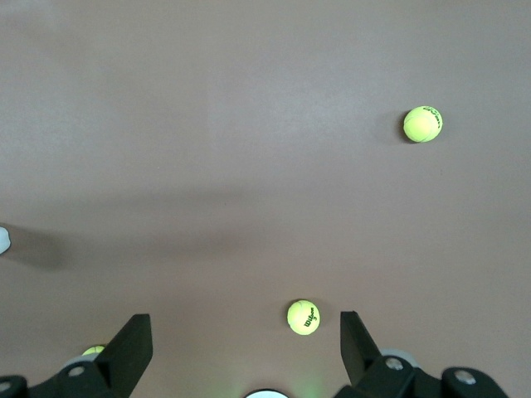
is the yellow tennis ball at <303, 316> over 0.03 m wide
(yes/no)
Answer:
Yes
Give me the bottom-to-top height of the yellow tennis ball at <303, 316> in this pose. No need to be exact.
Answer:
0.06 m
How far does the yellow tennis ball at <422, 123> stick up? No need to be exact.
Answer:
0.06 m
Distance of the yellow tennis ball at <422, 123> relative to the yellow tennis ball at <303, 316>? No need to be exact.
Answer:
0.44 m
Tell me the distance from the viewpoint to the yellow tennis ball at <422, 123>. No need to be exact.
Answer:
0.58 m
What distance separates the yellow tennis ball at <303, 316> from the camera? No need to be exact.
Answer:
0.65 m
